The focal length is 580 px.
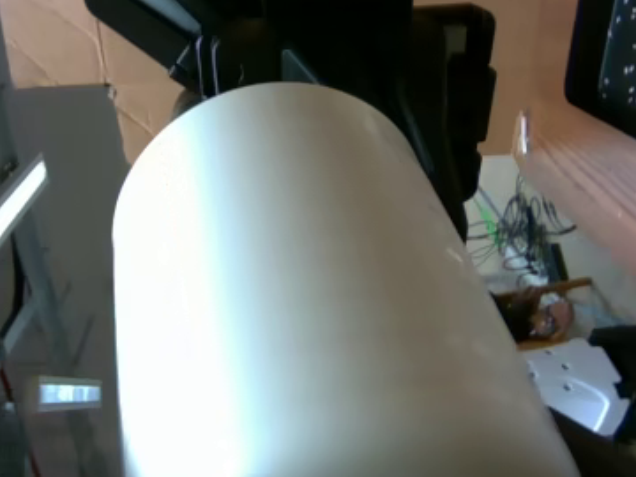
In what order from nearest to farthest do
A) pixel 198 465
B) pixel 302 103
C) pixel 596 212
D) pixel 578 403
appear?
pixel 198 465 → pixel 302 103 → pixel 578 403 → pixel 596 212

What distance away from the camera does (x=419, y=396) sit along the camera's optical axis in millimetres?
70

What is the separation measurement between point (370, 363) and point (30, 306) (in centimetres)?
431.3

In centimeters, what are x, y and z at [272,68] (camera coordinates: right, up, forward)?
(-1.4, 5.2, 17.3)

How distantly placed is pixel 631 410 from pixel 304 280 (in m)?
0.468

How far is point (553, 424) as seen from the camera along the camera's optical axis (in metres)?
0.081

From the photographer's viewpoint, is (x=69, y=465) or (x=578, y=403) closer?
(x=578, y=403)

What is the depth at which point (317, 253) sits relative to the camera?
0.081 metres

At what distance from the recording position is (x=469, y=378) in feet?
0.242

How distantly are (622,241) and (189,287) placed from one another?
75.4 centimetres

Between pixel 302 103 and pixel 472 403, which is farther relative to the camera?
pixel 302 103

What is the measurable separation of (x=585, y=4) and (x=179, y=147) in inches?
28.42

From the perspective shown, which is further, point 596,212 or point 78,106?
point 78,106

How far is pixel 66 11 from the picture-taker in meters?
0.744

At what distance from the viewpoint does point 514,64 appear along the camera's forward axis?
904 mm

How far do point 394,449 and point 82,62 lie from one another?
82.8 cm

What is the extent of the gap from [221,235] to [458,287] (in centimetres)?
3.6

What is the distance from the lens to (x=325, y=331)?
0.075 m

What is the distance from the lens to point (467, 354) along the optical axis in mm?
77

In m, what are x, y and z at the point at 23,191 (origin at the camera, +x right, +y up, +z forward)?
(-1.855, 0.295, 3.456)

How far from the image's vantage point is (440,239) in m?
0.093

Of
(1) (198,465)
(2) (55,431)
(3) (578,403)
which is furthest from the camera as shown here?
(2) (55,431)

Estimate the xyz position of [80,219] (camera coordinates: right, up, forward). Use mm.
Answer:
(-1623, 127, 3787)
